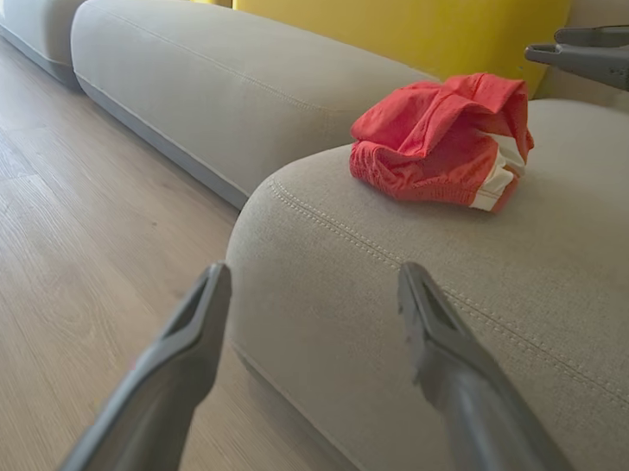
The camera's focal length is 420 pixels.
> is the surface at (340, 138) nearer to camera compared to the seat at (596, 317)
No.
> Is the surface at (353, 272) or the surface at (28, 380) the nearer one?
surface at (353, 272)
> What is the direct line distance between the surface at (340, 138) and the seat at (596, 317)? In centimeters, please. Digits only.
55.3
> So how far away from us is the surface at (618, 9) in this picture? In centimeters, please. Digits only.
110.0
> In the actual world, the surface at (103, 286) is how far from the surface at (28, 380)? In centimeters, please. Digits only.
22.0
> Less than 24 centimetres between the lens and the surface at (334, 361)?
No.
